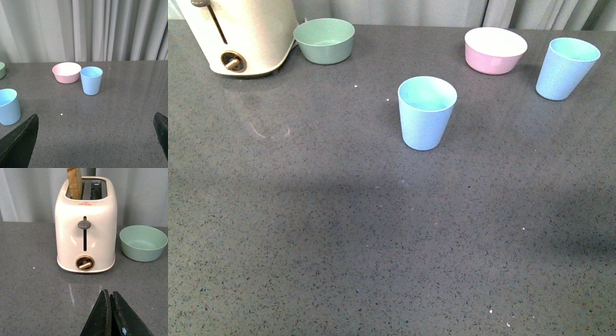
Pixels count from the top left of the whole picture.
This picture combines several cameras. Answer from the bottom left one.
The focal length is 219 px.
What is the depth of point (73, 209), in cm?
41.4
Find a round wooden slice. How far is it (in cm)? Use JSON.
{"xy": [73, 174], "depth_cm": 44.8}
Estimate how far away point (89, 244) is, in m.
0.441
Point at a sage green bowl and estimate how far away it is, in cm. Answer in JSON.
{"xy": [143, 243], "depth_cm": 60.5}
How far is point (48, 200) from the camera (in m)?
0.691
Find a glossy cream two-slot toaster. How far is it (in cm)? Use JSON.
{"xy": [86, 227], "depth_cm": 39.2}
